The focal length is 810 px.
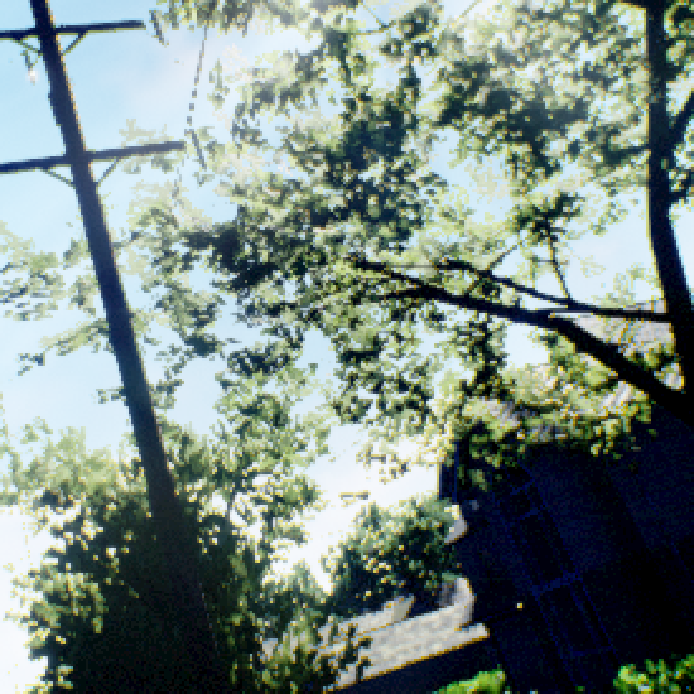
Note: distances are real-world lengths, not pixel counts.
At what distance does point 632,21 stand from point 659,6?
0.40m

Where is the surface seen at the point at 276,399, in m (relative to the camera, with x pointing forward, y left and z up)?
(45.54, 4.22, -2.77)

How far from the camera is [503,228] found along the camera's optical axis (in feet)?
52.4

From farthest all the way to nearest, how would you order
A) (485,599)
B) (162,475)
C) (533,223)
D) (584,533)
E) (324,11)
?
(485,599), (584,533), (533,223), (324,11), (162,475)

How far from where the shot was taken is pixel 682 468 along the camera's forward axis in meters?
22.1

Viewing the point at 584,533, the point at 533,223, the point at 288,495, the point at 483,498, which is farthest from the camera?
the point at 288,495

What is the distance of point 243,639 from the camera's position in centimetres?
864

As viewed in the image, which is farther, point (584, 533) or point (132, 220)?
point (584, 533)

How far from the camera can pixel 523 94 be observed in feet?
40.7

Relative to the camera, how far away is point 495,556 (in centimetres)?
3766

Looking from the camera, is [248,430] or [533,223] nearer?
[533,223]

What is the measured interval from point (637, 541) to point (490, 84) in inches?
525

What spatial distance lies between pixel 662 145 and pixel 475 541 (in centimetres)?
2987

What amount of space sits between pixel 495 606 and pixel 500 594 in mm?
633

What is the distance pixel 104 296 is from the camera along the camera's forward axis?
6.89 meters

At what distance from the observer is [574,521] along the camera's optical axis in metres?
21.2

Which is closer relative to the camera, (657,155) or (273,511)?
(657,155)

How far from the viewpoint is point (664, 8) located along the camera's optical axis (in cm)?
1032

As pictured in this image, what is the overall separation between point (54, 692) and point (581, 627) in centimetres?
1958

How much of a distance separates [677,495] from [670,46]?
13673mm

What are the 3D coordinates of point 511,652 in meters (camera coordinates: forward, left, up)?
(38.46, -6.95, -13.33)

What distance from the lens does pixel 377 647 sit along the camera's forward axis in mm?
51163

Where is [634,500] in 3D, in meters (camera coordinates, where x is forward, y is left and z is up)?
(21.25, -6.86, -3.63)
